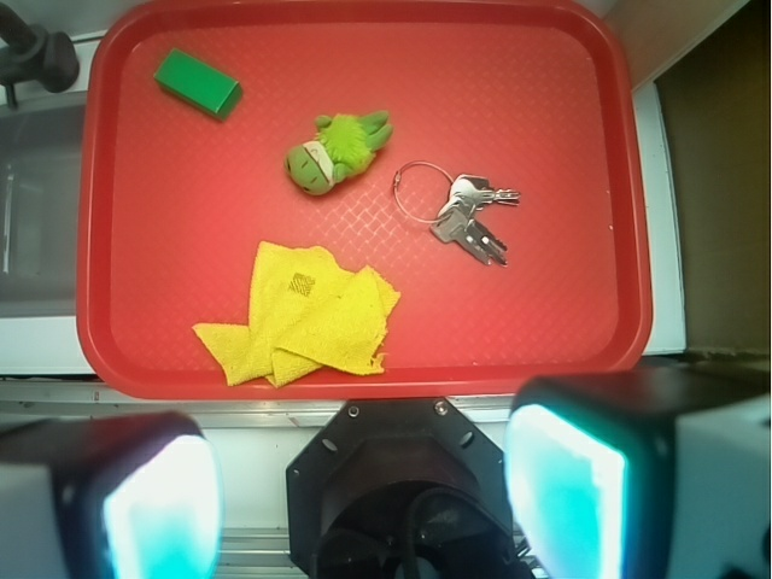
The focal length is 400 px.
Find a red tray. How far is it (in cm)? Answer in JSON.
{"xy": [363, 380], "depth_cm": 26.3}
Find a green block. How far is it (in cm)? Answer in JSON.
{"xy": [196, 83], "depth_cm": 27.8}
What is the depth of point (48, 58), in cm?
26.9
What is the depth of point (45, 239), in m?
0.29
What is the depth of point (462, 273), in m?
0.28
